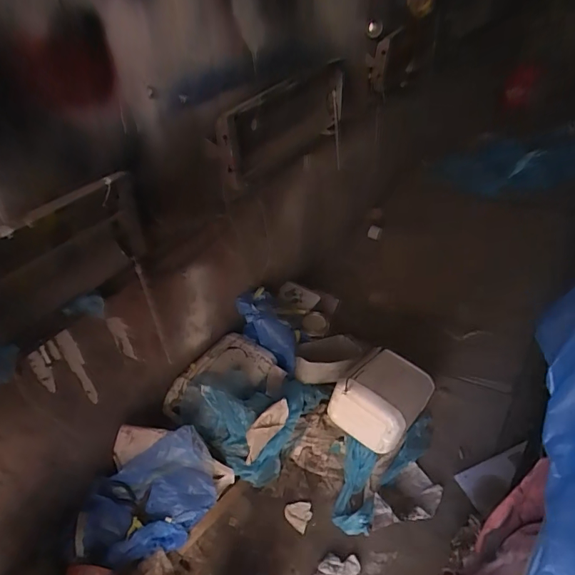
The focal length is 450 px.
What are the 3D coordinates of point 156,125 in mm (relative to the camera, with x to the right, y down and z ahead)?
(-322, -398, 1102)

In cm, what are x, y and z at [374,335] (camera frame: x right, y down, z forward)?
(35.3, 19.4, 180.8)

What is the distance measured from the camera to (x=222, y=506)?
1.22 meters

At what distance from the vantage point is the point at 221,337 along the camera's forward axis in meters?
1.52

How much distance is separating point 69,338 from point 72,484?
1.324ft

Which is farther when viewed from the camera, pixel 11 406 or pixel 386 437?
pixel 386 437

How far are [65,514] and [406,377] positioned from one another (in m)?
0.99

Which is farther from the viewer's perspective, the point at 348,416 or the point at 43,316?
the point at 348,416

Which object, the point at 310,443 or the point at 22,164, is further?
the point at 310,443

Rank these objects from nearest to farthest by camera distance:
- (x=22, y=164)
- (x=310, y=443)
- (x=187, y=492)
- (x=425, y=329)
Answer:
(x=22, y=164)
(x=187, y=492)
(x=310, y=443)
(x=425, y=329)

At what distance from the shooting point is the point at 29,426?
1012 millimetres

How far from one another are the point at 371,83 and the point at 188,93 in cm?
149.3

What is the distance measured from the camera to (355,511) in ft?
3.91

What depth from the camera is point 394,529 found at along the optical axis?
1174 millimetres

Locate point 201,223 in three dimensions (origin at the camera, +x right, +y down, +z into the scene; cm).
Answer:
(-24.2, -17.9, 125.9)

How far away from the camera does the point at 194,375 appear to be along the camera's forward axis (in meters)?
1.39

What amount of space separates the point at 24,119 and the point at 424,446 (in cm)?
128.9

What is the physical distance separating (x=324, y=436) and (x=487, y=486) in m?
0.46

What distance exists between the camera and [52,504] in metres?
1.10

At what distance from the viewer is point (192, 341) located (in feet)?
4.63

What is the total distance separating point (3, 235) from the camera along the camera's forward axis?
76.6 cm

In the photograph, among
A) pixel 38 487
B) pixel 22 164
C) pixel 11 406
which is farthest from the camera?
pixel 38 487

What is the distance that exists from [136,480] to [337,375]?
649mm
